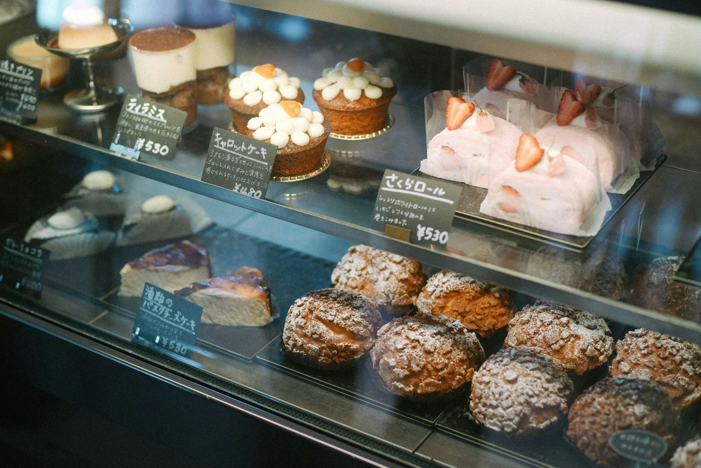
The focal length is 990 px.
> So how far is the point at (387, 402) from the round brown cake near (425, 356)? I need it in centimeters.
5.0 centimeters
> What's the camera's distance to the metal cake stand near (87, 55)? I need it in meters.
0.908 meters
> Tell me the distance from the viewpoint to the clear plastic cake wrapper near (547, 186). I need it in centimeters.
72.5 centimeters
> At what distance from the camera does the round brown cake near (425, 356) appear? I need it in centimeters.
79.3 centimeters
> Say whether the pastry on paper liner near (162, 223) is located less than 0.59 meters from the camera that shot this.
No
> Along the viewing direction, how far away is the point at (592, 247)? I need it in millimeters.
730 millimeters
